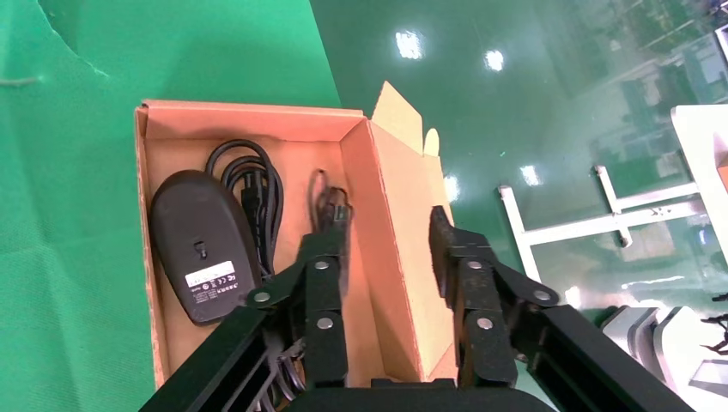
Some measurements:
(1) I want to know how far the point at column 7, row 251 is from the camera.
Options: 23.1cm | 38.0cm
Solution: 23.1cm
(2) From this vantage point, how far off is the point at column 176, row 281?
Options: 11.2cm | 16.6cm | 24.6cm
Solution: 24.6cm
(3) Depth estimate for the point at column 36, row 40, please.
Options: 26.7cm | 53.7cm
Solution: 26.7cm
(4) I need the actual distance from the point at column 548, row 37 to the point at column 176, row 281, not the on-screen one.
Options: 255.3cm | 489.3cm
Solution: 255.3cm
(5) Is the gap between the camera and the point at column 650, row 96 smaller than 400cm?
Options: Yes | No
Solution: Yes
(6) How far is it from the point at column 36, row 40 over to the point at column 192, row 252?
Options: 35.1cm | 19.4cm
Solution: 19.4cm
